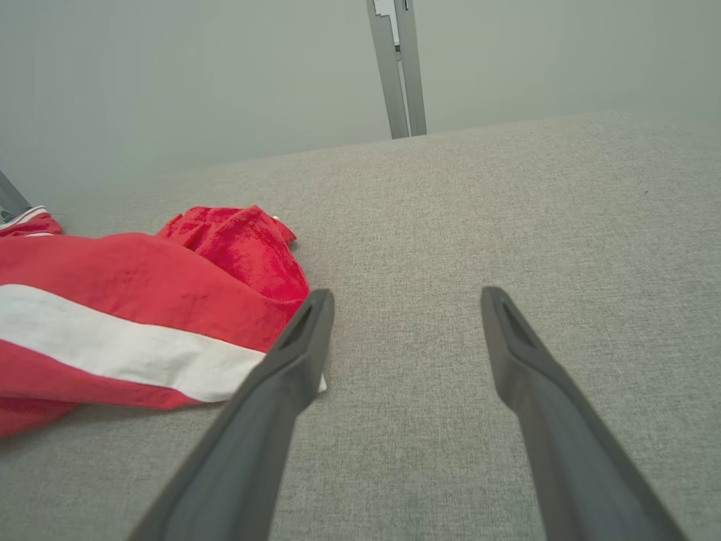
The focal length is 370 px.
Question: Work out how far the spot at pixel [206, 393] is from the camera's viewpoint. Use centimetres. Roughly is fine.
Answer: 22 centimetres.

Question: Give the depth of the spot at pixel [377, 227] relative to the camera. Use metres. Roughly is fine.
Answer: 0.31 metres.

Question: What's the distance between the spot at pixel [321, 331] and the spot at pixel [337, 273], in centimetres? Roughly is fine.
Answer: 19 centimetres.

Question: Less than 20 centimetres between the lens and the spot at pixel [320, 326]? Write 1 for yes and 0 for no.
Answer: 1

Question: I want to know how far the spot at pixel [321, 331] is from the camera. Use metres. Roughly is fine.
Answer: 0.09 metres.

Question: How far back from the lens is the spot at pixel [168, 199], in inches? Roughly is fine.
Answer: 18 inches.

